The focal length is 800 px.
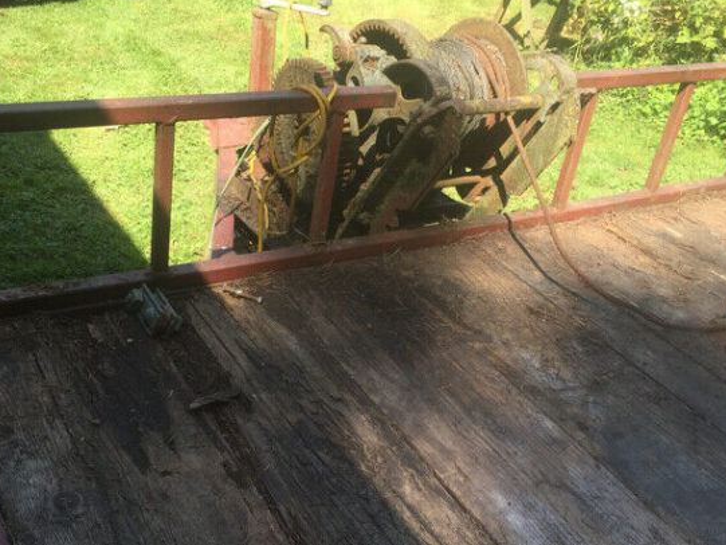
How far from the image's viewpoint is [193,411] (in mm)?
2860

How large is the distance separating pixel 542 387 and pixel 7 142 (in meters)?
6.34

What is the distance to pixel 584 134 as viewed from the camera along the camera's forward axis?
4.62 metres

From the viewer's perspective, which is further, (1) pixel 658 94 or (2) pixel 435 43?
(1) pixel 658 94

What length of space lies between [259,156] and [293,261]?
1.79 metres

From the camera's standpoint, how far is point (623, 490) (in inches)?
114

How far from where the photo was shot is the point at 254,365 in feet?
10.4

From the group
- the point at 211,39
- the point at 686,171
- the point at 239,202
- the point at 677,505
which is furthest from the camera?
the point at 211,39

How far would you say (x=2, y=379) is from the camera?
9.27ft

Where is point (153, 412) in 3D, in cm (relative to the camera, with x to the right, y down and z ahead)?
(-74, 49, 282)

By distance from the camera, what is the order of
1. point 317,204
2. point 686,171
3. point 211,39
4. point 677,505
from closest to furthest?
point 677,505 < point 317,204 < point 686,171 < point 211,39

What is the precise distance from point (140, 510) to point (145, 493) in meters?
0.07

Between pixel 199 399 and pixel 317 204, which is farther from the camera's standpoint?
pixel 317 204

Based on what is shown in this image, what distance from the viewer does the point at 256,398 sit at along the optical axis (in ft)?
9.81

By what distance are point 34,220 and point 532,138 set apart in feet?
13.8

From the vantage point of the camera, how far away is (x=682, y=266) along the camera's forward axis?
4709 mm

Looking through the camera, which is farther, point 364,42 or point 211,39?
point 211,39

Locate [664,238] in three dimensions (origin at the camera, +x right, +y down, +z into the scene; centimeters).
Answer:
(187, -21, 501)

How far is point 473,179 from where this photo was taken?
4824 mm

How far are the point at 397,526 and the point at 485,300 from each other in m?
1.59

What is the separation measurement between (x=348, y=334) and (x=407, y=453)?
72cm

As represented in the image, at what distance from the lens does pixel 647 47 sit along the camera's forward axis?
1138 centimetres

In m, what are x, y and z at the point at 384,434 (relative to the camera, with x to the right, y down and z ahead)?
(0.08, 0.59, 2.95)
